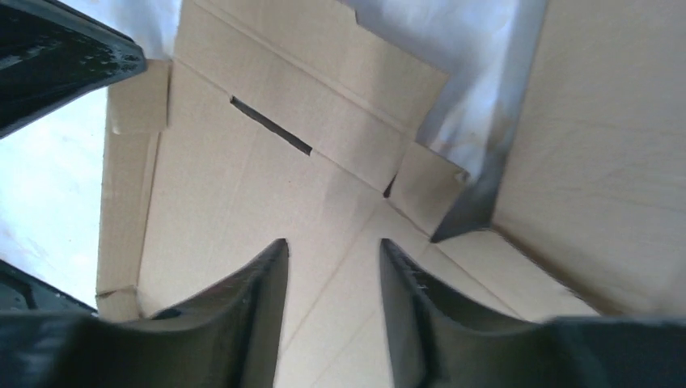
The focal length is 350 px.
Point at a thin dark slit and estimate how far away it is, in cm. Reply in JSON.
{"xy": [236, 103], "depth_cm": 18.3}
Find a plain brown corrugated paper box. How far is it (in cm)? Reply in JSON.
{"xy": [236, 193], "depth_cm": 20.7}
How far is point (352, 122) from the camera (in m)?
0.17
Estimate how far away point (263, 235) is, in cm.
21.3
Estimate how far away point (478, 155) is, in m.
0.15
